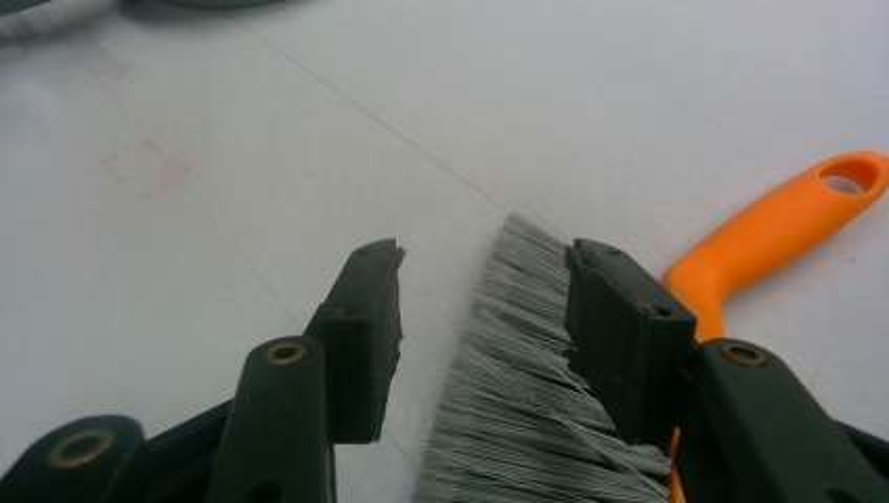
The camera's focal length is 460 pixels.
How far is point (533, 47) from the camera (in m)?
0.264
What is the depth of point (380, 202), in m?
0.200
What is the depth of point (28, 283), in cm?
18.4
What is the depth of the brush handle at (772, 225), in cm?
16.0
